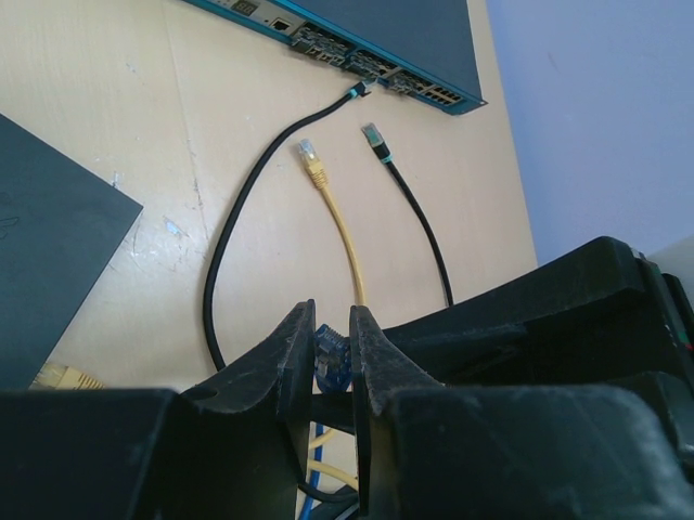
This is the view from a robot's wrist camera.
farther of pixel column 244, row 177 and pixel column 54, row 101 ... pixel column 244, row 177
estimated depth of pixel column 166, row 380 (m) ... 0.265
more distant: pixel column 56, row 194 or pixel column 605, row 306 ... pixel column 56, row 194
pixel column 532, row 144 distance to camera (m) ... 0.729
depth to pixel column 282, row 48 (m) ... 0.373
